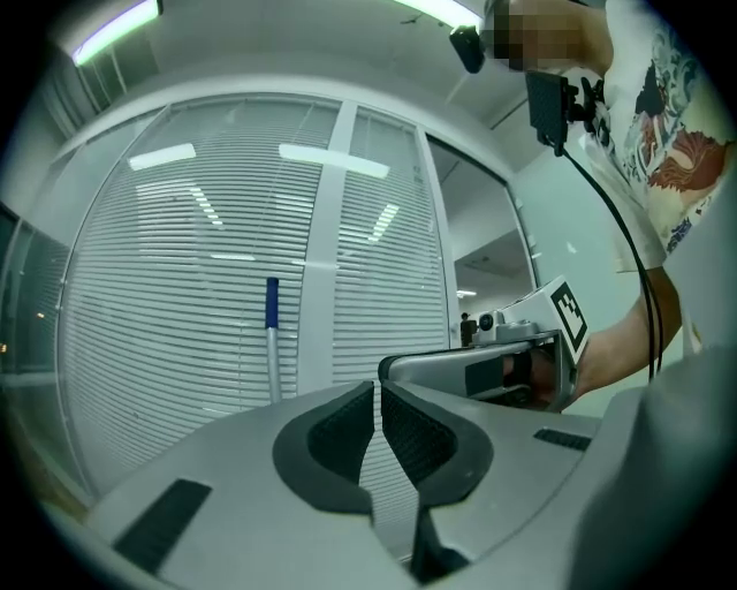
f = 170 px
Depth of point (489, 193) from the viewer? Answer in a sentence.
It's 127.7 centimeters away.
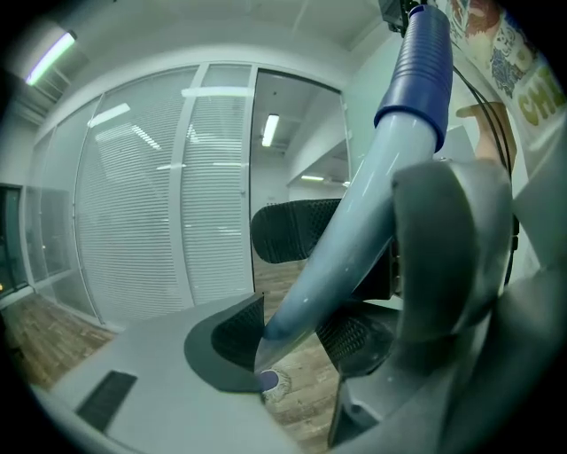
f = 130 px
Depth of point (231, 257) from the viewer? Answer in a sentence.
It's 85.8 centimeters away.
